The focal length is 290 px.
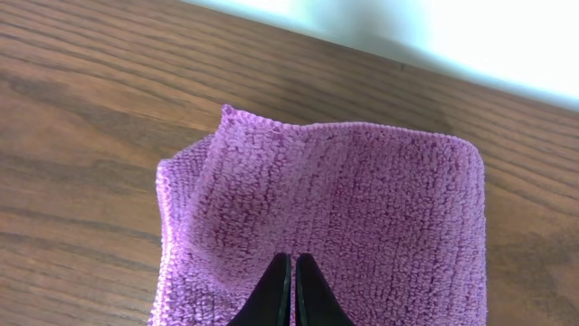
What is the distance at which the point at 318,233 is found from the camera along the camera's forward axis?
12.1 cm

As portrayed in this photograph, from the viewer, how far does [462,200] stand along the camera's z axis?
118 millimetres

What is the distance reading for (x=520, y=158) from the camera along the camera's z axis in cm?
17.3

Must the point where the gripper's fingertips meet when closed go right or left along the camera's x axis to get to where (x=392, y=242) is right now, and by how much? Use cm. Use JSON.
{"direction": "right", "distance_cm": 4.2}

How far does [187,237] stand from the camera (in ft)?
0.367

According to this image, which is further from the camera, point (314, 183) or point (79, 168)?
point (79, 168)

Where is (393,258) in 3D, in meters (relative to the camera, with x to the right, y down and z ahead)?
(0.042, 0.039, 0.120)

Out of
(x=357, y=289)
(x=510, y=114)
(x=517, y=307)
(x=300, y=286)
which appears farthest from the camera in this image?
(x=510, y=114)

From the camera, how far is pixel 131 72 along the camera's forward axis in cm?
17.5

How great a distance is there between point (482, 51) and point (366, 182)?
147 mm

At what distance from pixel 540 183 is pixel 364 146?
12.6 cm

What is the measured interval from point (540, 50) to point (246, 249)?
221 mm

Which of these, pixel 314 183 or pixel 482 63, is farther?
pixel 482 63

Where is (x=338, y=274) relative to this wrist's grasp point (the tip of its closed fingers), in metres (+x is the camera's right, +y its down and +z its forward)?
(0.020, 0.012, 0.025)

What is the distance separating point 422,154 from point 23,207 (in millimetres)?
203

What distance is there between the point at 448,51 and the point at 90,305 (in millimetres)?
258

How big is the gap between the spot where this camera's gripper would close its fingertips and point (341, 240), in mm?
34

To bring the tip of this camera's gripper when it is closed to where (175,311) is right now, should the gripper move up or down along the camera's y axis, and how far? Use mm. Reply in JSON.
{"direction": "down", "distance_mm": 25}

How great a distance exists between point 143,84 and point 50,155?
2.54 inches

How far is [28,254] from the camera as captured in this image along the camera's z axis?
0.153 m

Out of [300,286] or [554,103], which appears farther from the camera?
[554,103]

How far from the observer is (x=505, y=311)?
0.155 metres

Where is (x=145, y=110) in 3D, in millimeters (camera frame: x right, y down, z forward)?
(-86, -31, 171)

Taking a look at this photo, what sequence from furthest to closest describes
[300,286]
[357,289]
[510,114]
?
1. [510,114]
2. [357,289]
3. [300,286]

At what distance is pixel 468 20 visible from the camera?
0.184 meters

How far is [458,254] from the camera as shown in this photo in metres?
0.117

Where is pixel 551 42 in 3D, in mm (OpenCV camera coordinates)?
(163, -76, 182)
